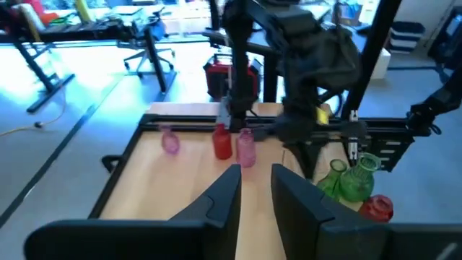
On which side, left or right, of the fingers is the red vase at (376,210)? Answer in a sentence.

Aligning the TCP with the red vase at (376,210) requires a shift to the right.

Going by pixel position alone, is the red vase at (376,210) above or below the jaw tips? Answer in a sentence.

The red vase at (376,210) appears below the jaw tips in the 2D image.

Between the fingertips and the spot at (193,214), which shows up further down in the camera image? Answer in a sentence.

The spot at (193,214) is further down in the camera image.

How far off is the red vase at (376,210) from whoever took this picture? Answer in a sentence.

The range from the camera to the red vase at (376,210) is 44.1 centimetres.

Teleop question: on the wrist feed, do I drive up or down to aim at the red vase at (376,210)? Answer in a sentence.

For the fingers to point right at the red vase at (376,210), the wrist-cam view says move down.

